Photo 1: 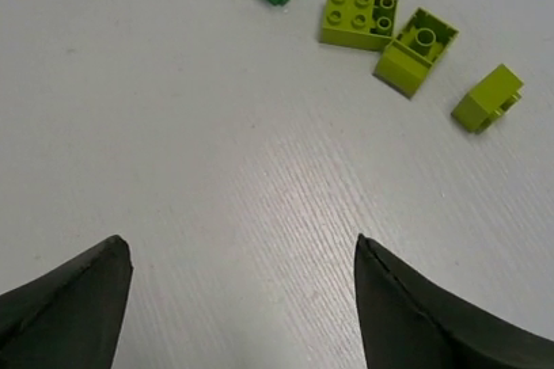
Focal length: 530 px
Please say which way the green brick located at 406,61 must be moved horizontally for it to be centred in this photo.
left
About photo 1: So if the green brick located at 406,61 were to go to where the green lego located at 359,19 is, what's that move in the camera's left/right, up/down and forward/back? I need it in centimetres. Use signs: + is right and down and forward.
[-2.9, -3.0, +0.9]
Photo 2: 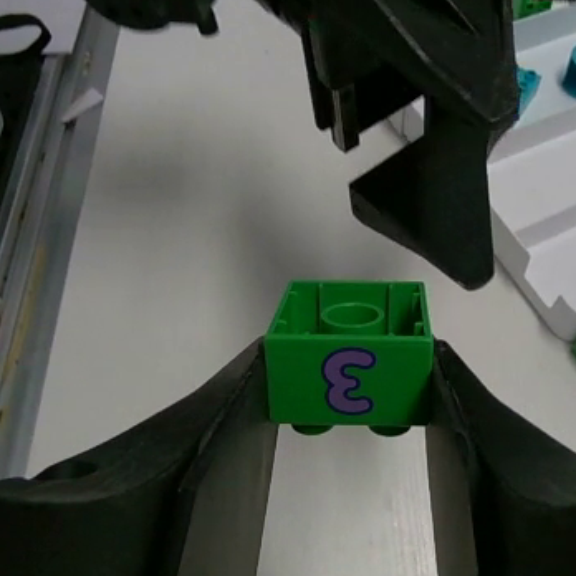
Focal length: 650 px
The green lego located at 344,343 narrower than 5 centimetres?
yep
